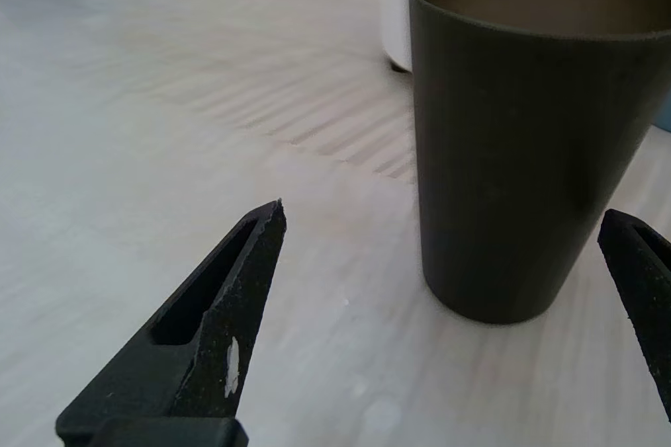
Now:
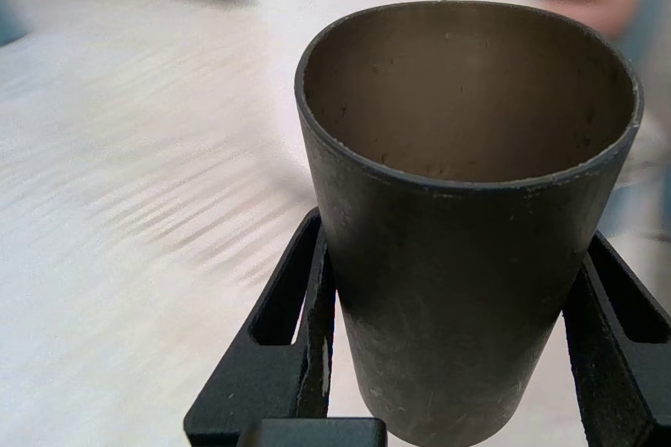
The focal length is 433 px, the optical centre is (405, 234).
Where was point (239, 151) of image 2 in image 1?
[341, 58]
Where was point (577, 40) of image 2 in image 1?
on the gripper
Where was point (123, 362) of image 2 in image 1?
hidden
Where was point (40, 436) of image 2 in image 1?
hidden
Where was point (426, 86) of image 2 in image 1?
out of view
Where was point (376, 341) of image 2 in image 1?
on the gripper
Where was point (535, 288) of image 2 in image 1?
on the gripper
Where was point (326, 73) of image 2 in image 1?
on the gripper
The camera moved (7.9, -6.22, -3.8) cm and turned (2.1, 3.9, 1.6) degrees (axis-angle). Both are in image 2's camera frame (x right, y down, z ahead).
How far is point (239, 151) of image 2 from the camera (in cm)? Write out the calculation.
In image 1: (341, 58)
Lens distortion: small
With the camera's turn undone = (341, 58) rotated by (-2.1, -3.9, -1.6) degrees = (307, 76)
Parallax in y = 76 - 151 = -75 px
Pixels from centre = 76 - 234 = -158 px
Depth = (focal length * move down - pixels from centre * move ahead) / parallax = (433 * (-6.22) - (-158) * (-3.8)) / (-75) = (-2693.26 - 600.4) / (-75) = -3293.66 / (-75) = 43.9 cm
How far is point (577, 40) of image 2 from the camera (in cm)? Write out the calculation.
In image 1: it moves with the camera, so can't triangulate
Depth by eye: about 11.0 cm
